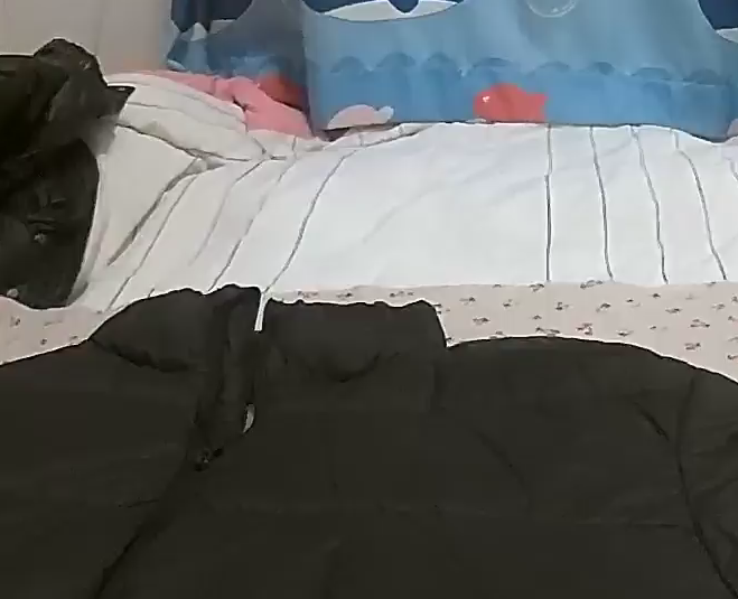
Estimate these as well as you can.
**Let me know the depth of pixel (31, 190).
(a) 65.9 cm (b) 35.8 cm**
a

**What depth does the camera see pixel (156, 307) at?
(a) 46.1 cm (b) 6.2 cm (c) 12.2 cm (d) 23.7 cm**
a

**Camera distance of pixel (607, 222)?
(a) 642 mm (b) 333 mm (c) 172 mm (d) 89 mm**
a

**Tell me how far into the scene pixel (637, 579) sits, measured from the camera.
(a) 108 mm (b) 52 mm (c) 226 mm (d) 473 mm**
c

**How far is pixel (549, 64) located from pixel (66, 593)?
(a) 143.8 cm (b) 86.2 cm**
b

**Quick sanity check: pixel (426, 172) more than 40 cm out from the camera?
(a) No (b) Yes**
b

